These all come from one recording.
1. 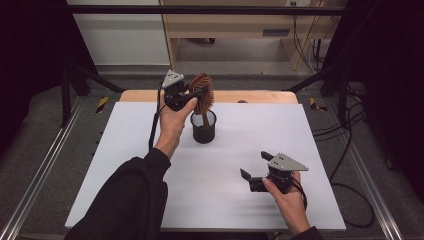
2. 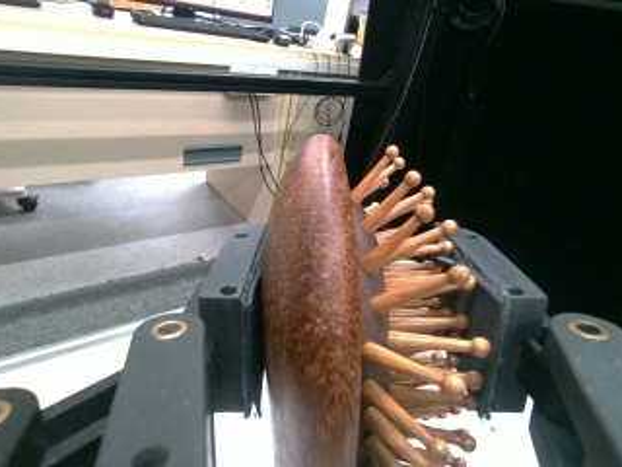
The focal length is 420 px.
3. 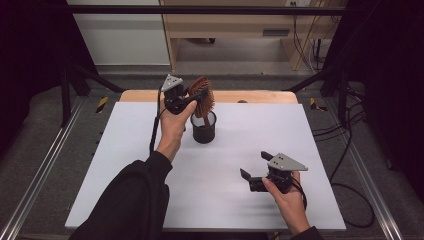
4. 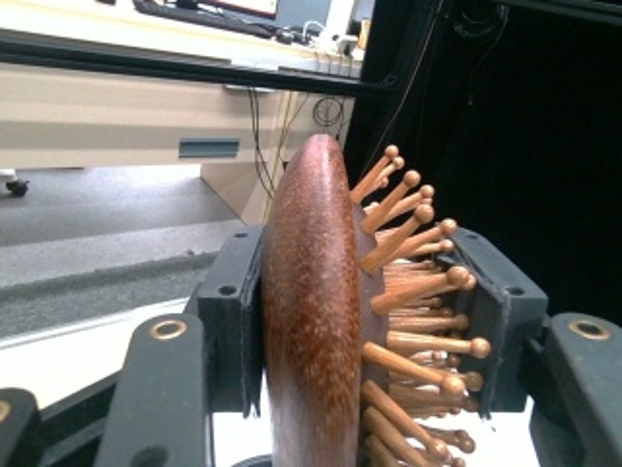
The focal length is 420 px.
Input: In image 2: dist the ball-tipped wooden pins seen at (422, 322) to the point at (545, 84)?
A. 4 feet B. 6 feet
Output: A
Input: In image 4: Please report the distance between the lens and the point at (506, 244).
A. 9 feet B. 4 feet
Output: B
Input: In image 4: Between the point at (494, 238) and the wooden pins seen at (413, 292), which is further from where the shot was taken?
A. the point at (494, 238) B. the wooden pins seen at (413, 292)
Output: A
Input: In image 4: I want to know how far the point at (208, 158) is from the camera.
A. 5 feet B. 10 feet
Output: A
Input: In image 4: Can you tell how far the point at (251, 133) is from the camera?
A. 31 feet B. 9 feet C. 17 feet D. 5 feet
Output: D
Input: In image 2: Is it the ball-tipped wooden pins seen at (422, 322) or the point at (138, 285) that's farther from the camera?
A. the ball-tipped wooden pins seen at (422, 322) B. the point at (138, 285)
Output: B
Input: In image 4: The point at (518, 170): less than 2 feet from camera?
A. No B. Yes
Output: A
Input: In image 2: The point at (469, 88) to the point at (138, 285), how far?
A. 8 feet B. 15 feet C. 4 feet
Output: C
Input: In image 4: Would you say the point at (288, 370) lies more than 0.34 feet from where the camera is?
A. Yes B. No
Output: B
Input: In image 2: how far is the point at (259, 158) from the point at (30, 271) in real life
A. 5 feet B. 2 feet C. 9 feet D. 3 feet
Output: D
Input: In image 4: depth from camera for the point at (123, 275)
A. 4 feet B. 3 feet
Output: A
